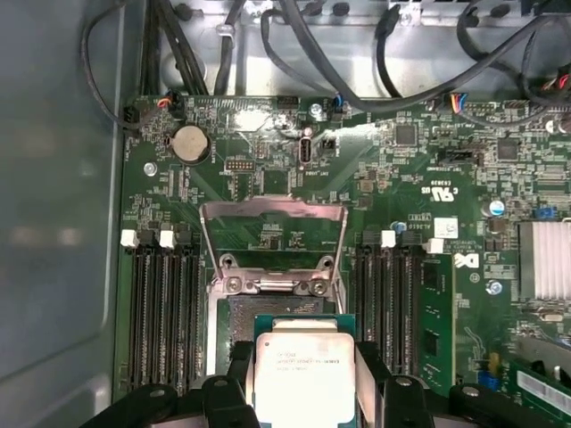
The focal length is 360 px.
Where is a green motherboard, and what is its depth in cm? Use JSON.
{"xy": [449, 183], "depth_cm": 19.9}
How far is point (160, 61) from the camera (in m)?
0.224
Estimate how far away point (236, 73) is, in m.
0.221
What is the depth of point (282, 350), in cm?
15.2
